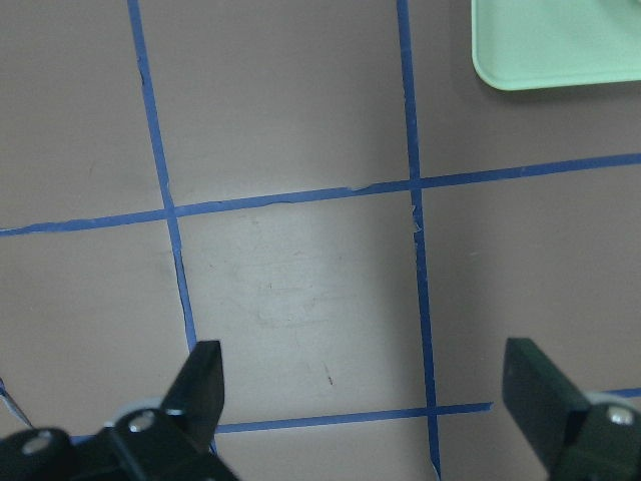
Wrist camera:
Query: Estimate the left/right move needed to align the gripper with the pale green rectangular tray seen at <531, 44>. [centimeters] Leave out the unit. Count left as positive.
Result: -16.2
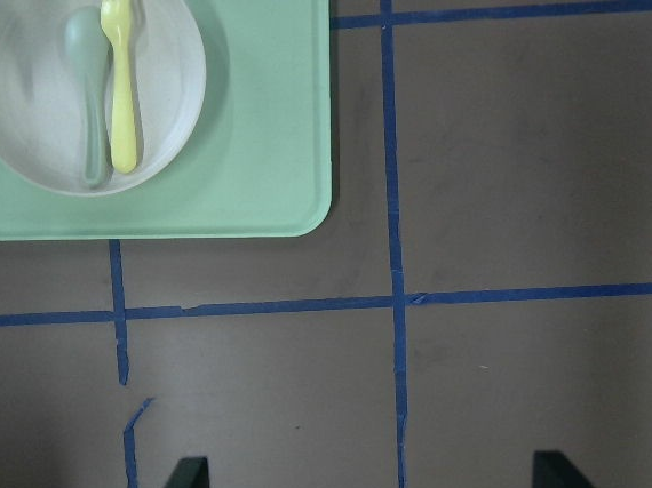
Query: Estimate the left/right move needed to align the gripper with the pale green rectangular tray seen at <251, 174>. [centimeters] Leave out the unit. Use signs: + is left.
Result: +8.1
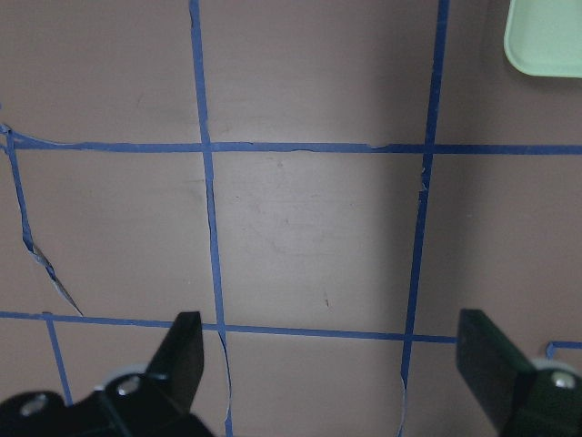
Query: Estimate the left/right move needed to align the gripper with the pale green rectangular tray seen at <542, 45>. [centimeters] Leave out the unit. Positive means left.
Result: -21.3
